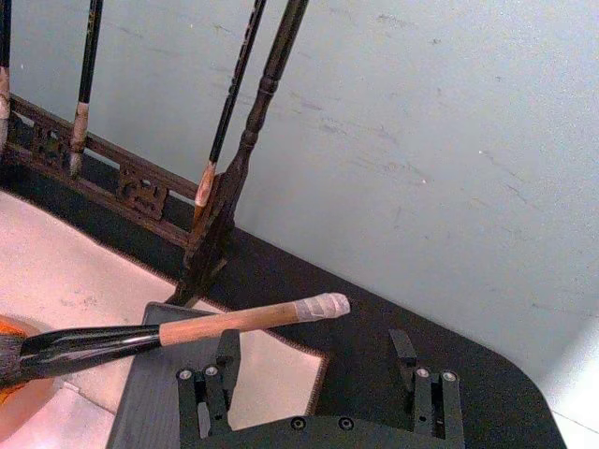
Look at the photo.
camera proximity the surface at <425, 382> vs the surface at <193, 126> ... the surface at <425, 382>
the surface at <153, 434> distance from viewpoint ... 19.6 cm
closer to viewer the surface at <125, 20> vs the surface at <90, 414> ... the surface at <90, 414>
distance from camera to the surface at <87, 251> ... 34.6 cm
